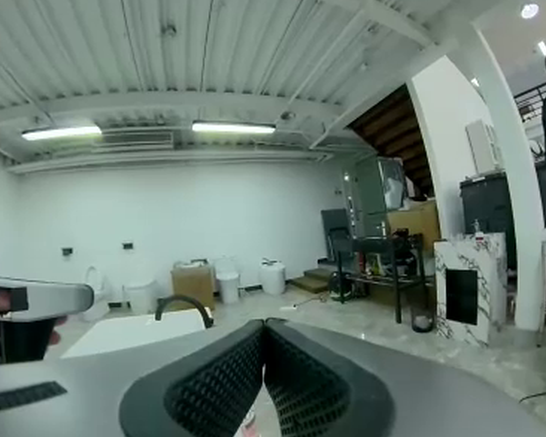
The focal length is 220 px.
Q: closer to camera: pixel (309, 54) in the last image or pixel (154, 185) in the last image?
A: Pixel (309, 54) in the last image
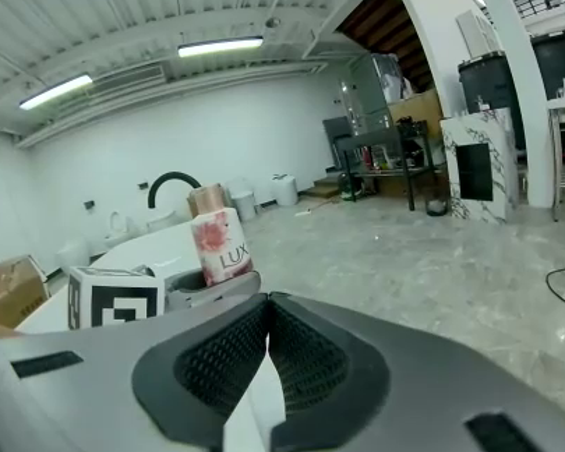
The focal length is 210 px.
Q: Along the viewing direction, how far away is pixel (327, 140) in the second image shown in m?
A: About 4.19 metres
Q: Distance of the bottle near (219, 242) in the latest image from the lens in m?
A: About 0.23 metres
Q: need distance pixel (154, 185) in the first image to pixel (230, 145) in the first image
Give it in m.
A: About 1.57 metres
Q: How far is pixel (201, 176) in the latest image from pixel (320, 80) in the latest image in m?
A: About 3.23 metres
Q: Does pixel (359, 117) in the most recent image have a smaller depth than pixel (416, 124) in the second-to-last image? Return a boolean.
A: False
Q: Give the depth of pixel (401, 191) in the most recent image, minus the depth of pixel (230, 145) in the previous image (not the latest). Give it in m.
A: -1.56 metres
